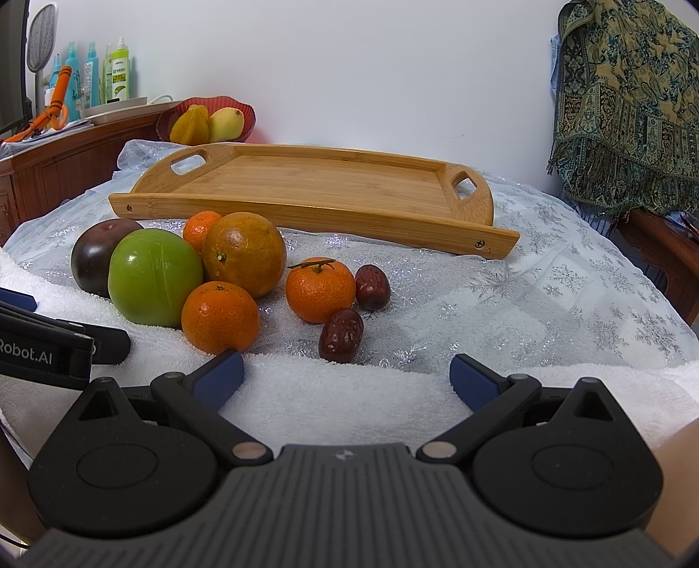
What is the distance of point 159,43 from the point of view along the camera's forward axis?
61.3cm

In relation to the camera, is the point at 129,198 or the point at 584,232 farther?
the point at 584,232

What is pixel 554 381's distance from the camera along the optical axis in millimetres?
128

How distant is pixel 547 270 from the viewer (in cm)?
24.7

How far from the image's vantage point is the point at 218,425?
6.4cm

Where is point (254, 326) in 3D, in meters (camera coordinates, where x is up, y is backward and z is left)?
(-0.024, -0.159, 0.046)

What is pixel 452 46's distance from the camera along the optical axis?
576 mm

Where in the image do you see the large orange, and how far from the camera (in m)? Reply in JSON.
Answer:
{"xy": [244, 253], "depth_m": 0.177}

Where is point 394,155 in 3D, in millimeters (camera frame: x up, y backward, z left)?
(184, -453, -71)

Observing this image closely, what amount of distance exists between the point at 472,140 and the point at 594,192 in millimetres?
318

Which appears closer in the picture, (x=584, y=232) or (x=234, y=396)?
(x=234, y=396)

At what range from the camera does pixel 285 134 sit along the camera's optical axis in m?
0.745

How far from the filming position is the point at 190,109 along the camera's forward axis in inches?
19.42

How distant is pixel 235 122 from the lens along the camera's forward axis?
1.836ft

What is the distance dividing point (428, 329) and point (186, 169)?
0.377 m

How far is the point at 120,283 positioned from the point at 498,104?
0.801m

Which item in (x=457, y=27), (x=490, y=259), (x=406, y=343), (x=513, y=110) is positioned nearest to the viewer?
(x=406, y=343)

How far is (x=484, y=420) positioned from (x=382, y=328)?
11.6 cm
